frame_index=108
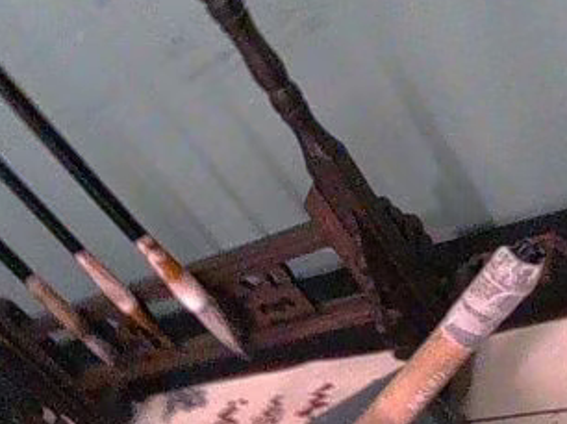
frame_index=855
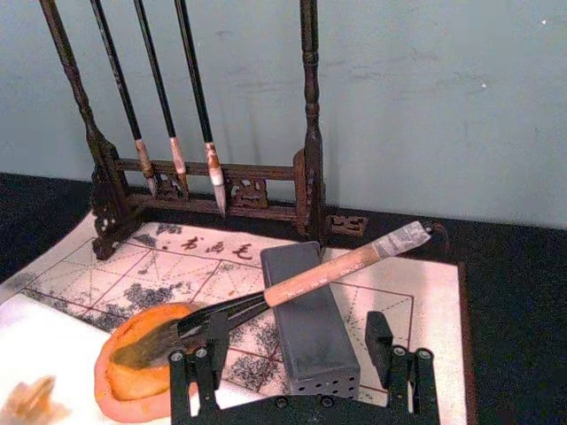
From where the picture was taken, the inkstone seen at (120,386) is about 25.9 cm away.
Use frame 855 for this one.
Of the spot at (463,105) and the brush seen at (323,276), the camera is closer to the brush seen at (323,276).
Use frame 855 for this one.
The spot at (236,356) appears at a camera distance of 28.7 cm.
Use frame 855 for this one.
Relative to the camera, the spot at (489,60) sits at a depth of 32.9 cm.
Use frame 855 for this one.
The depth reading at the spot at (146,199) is 40.8 cm.
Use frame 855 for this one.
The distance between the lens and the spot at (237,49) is 40.9 cm.
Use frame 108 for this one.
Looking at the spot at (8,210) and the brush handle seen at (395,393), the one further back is the spot at (8,210).
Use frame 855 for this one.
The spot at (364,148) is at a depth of 42.1 cm.
